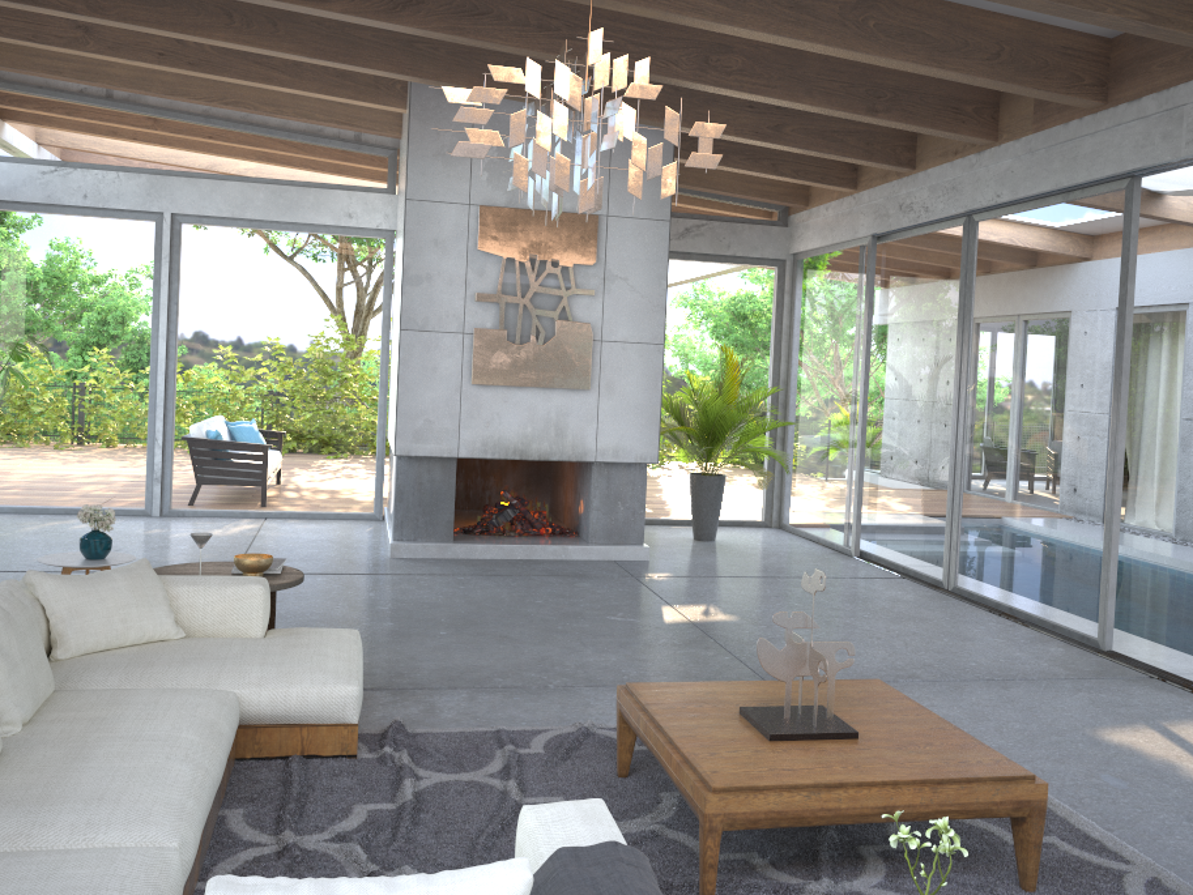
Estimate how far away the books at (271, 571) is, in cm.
560.9
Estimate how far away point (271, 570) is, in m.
5.60
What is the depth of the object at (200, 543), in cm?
521.1
